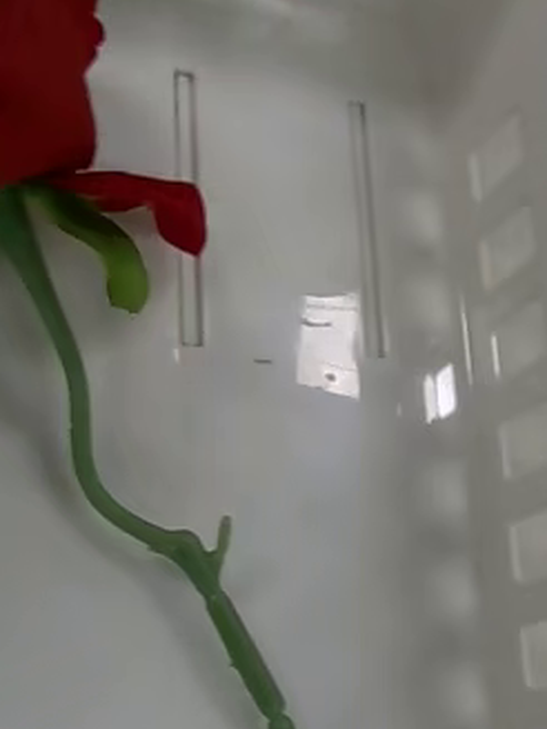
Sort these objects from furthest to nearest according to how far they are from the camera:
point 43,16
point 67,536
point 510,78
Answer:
point 510,78, point 67,536, point 43,16

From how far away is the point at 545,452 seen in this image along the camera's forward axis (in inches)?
7.64

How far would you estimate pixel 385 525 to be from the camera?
0.206 meters

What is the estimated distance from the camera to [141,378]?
0.205 m

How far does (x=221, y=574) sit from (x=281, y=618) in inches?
0.67

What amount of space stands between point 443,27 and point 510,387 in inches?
4.17

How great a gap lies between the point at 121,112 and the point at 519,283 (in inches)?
4.16

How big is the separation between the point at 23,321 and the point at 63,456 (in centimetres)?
3.2

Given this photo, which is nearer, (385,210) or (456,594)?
(456,594)

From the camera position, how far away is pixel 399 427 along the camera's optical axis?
216 millimetres

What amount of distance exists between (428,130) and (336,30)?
37 millimetres

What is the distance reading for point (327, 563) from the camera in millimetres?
199

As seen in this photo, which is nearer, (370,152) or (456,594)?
(456,594)

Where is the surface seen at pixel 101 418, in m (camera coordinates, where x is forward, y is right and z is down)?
(0.199, -0.038, 0.013)

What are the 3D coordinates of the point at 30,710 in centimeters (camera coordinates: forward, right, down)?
(17.4, -5.0, 7.0)

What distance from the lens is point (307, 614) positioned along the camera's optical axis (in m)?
0.194

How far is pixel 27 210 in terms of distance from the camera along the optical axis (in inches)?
8.29

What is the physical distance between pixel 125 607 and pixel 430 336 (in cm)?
10.3

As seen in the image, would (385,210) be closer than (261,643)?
No

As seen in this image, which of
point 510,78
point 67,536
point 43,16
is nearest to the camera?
point 43,16

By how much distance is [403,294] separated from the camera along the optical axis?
9.10 inches

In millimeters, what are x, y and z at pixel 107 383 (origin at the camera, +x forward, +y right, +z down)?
(202, -37, 5)

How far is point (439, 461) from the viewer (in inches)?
8.48
